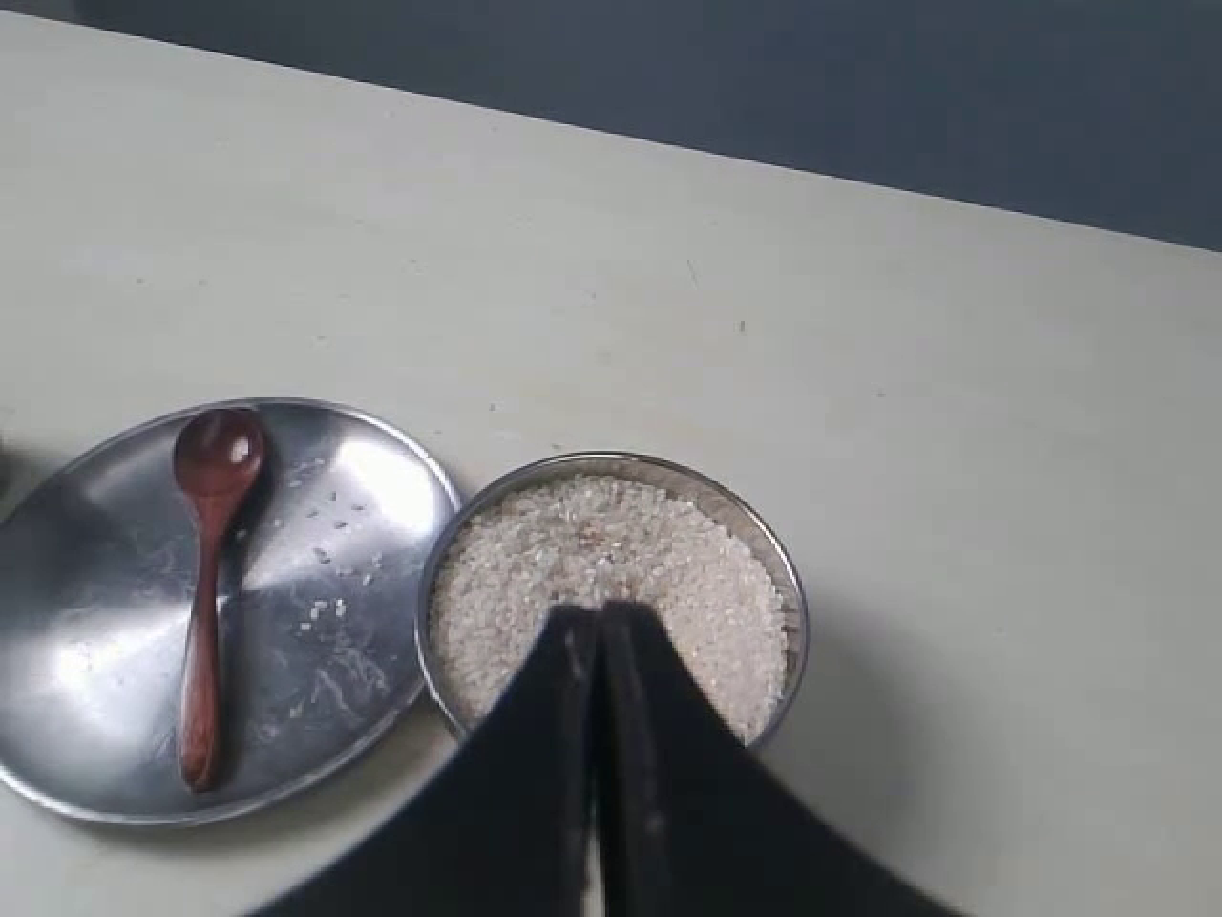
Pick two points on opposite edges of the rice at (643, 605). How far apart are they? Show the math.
Actual span ≈ 12.6 cm
Endpoints: (435, 591), (781, 615)
Span in the image = sqrt((781 - 435)^2 + (615 - 591)^2) = 347 px
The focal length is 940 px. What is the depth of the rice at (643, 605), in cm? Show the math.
Distance = focal length * actual span / span in the image = 940 * 12.6 / 347 = 34.1 cm
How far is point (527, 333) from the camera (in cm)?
52.6
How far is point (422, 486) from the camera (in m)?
0.430
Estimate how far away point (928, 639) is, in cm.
40.6
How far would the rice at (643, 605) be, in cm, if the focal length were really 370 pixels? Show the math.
Distance = focal length * actual span / span in the image = 370 * 12.6 / 347 = 13.4 cm
